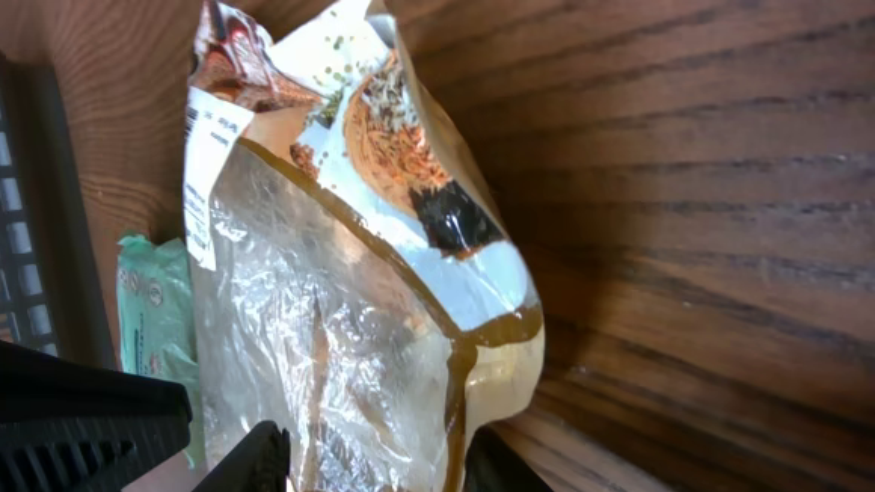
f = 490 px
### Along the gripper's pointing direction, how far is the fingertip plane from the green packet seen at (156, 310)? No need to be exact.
Roughly 14cm

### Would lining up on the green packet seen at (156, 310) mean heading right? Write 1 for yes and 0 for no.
0

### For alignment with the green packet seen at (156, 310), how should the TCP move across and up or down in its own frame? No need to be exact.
12cm to the left, 5cm down

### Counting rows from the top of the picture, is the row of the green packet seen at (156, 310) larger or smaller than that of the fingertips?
Smaller

